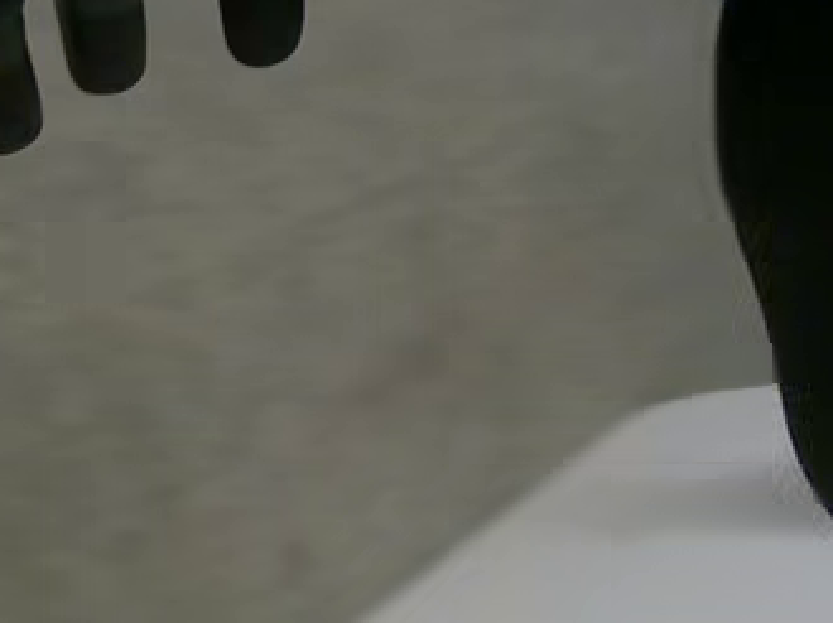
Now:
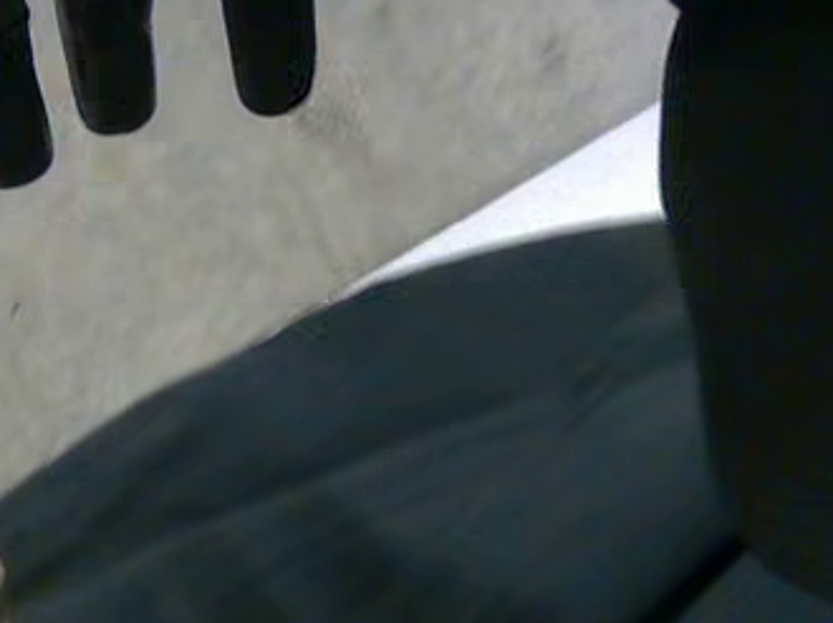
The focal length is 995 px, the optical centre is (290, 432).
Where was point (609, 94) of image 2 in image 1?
[355, 588]
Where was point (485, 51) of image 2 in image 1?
[233, 563]
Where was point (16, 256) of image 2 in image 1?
out of view
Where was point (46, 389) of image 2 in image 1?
out of view
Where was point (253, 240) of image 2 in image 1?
out of view
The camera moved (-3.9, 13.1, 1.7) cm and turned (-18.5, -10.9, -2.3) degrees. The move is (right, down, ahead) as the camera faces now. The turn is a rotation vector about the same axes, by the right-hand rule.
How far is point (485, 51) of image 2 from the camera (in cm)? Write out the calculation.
Match in image 1: (233, 563)
Lens distortion: small
Corrected for the turn = (233, 563) rotated by (18.5, 10.9, 2.3) degrees = (426, 239)
Shift in y = 239 - 51 = 188 px
Pixels from centre = 239 - 432 = -193 px
Depth = (focal length * move down - pixels from centre * move ahead) / shift = (995 * 13.1 - (-193) * 1.7) / 188 = (13034.5 - (-328.1)) / 188 = 13362.6 / 188 = 71.1 cm
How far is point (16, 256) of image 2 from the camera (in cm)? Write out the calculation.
Match in image 1: out of view, so can't triangulate
Depth by eye ~ 61.1 cm
